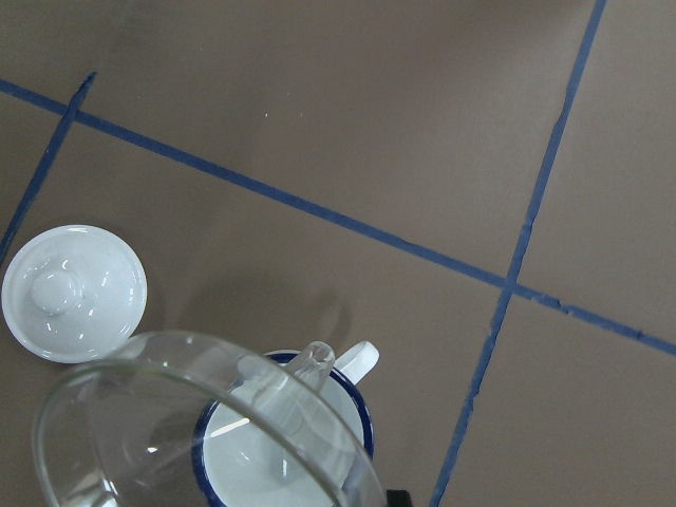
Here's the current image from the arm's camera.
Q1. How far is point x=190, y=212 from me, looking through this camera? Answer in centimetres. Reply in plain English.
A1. From the lens, point x=190, y=212 is about 40.7 cm away.

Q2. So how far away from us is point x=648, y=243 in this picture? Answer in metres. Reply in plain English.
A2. From the viewpoint of this photo, point x=648, y=243 is 0.439 m away.

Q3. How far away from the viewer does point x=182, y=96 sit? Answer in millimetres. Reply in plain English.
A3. The camera is separated from point x=182, y=96 by 415 mm.

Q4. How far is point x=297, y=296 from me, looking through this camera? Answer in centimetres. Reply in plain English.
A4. The estimated depth of point x=297, y=296 from the camera is 40.7 cm.

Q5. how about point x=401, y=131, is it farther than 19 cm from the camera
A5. yep

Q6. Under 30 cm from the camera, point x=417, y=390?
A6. nope

